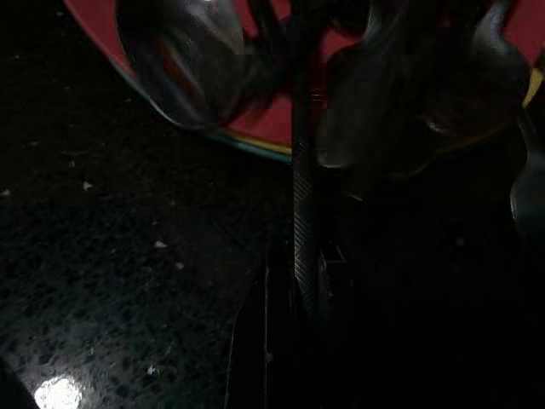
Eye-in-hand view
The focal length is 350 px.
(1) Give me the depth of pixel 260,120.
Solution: Around 0.123 m.
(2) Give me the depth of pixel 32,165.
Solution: Around 0.128 m.
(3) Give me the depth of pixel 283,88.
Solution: Around 0.120 m.
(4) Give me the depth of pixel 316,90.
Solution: Around 0.109 m.
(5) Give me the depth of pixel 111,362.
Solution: Around 0.107 m.
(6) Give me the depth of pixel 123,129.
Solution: Around 0.136 m.
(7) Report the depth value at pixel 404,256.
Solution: Estimated at 0.123 m.
